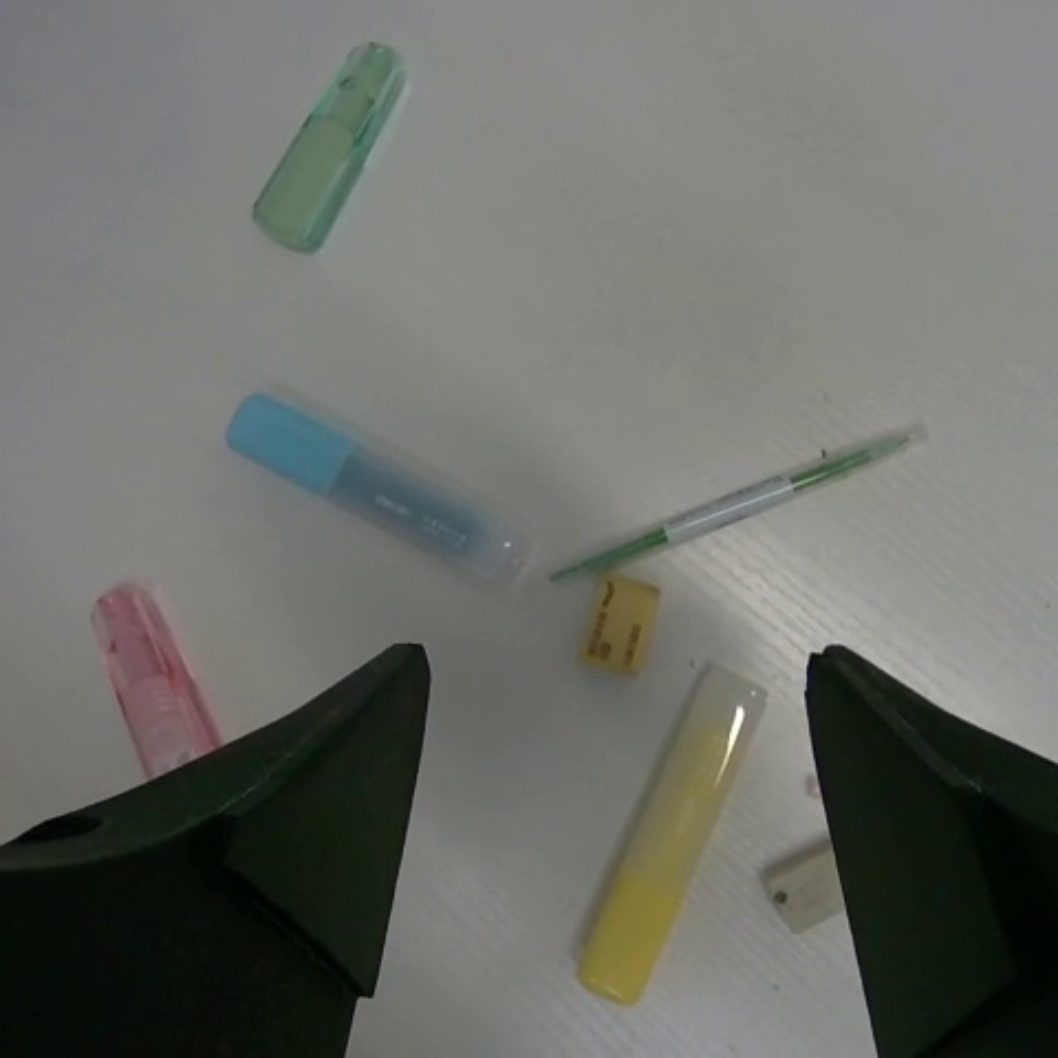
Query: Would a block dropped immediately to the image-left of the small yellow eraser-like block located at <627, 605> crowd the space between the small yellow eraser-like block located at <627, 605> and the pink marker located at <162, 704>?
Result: yes
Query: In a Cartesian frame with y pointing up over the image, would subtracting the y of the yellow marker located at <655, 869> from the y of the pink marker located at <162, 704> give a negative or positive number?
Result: positive
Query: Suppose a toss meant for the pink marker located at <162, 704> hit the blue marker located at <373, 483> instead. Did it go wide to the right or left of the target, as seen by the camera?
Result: right
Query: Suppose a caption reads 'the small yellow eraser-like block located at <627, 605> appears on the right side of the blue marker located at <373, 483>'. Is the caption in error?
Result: no
